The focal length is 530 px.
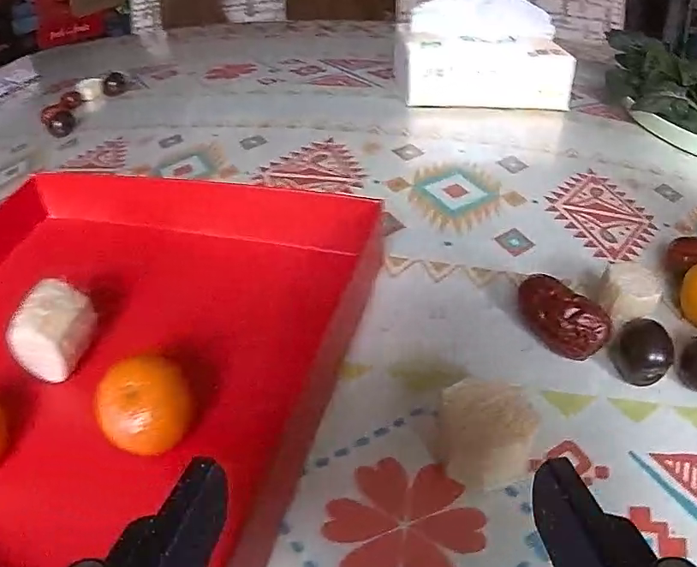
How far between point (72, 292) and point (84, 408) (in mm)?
49

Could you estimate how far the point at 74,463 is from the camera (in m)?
0.178

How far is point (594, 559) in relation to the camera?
6.8cm

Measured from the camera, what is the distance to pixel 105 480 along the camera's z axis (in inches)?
6.80

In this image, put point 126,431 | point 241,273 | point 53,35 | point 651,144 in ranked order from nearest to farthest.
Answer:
point 126,431 < point 241,273 < point 651,144 < point 53,35

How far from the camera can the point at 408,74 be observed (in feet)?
1.259

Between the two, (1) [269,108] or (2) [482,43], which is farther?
(1) [269,108]

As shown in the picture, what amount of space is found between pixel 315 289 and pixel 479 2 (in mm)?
309

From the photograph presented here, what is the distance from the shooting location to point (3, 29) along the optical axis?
267.3cm

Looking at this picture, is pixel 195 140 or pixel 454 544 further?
pixel 195 140

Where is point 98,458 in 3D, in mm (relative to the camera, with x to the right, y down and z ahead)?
(-98, 66, 180)

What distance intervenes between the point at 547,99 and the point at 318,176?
0.213 meters

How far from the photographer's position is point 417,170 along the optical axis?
0.332 meters

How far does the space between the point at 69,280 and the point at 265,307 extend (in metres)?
0.119

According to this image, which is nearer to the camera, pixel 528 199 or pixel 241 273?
pixel 241 273

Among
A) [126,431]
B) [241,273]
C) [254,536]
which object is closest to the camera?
[254,536]

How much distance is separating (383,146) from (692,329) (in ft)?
0.758

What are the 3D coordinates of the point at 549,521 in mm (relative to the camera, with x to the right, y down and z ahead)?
(37, 44, 86)

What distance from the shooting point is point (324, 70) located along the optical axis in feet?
1.609

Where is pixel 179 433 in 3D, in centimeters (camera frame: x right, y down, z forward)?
(-6.0, 5.1, 17.2)

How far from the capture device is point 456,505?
0.541 ft

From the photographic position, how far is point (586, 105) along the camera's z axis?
0.423 m

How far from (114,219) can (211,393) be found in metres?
0.152
